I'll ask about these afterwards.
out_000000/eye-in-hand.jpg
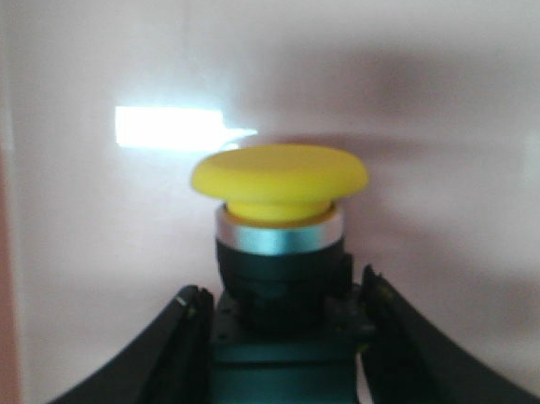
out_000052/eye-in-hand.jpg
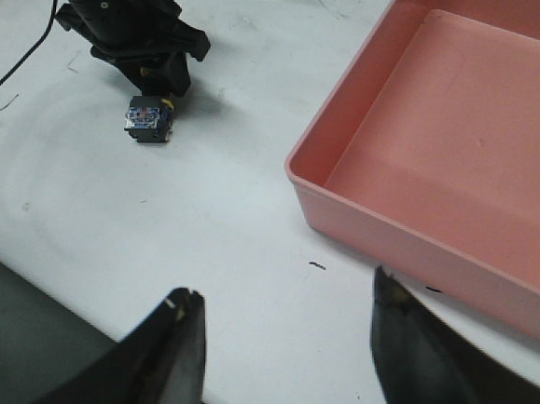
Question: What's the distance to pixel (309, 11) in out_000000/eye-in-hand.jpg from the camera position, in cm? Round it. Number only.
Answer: 14

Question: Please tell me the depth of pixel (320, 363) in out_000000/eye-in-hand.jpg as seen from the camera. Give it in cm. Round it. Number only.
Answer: 9

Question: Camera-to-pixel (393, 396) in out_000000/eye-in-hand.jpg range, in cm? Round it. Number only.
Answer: 7

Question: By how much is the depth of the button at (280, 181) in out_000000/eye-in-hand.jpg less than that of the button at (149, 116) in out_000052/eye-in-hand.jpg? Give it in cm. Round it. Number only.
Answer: 36

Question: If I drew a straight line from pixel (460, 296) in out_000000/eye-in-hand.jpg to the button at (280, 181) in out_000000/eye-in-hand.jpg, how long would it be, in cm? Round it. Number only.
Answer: 10

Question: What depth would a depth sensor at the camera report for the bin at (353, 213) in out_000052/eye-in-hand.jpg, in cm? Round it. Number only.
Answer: 32

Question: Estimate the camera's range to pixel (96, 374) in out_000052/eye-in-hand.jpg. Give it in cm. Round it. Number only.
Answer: 8

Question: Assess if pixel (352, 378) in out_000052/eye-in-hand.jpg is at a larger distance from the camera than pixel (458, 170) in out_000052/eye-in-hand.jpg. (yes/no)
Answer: No.

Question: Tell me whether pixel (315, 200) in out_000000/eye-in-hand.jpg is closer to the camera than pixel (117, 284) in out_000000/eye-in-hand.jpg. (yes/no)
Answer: Yes.

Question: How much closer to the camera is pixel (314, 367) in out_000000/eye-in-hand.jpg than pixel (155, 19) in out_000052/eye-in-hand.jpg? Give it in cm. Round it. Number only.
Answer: 30

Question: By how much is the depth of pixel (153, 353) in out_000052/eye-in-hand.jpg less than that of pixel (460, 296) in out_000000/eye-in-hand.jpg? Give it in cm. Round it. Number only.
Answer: 8

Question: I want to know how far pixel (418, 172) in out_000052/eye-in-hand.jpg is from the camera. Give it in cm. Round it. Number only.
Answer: 42

